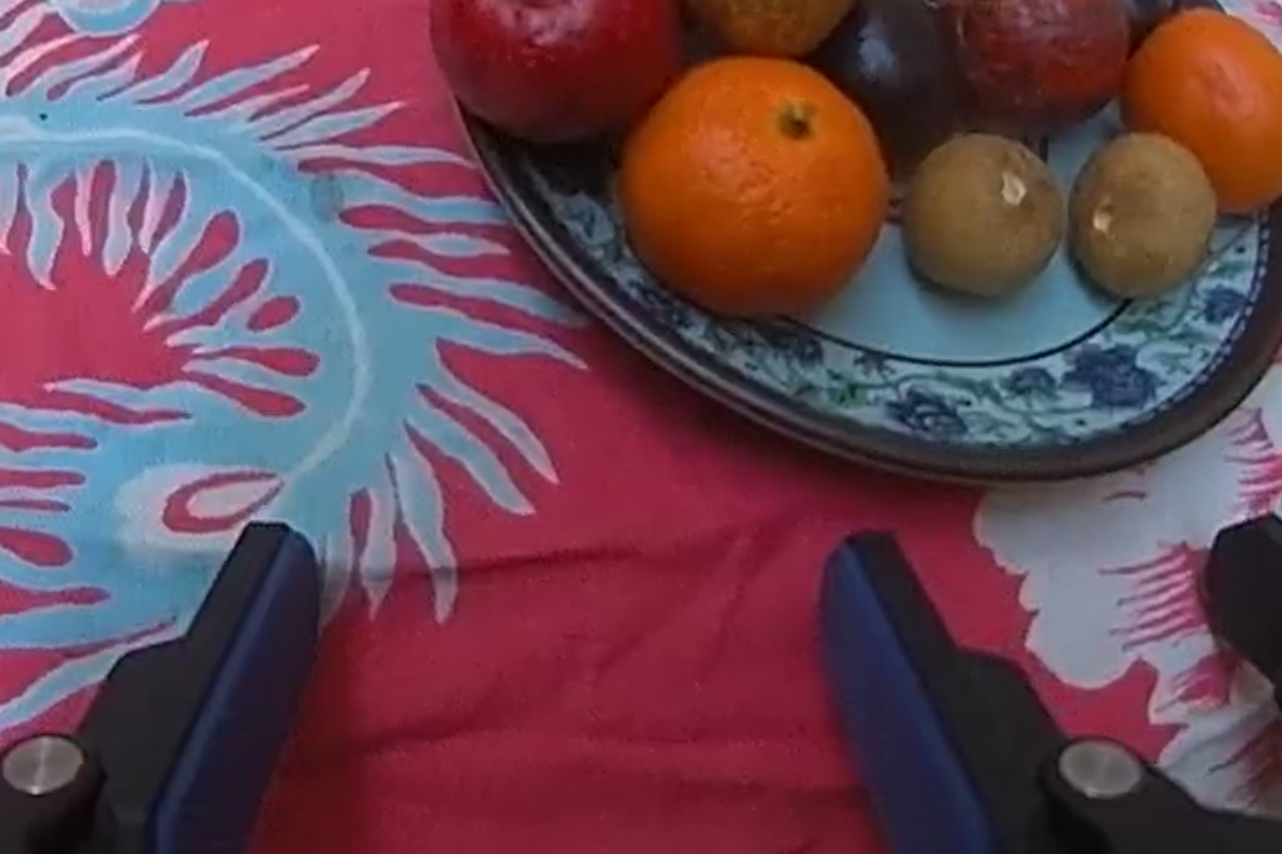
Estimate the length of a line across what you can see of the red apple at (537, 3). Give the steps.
Physical span: about 3.2 cm
Edges: (432, 1), (684, 7)
Span in pixels = sqrt((684 - 432)^2 + (7 - 1)^2) = 252 px
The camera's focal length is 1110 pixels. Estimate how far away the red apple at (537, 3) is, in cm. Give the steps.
Distance = focal length * physical span / span in pixels = 1110 * 3.2 / 252 = 14.1 cm
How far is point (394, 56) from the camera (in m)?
0.173
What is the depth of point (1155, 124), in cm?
15.5
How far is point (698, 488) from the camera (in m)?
0.136
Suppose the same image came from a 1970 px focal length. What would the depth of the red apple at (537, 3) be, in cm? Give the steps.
Distance = focal length * physical span / span in pixels = 1970 * 3.2 / 252 = 25.0 cm
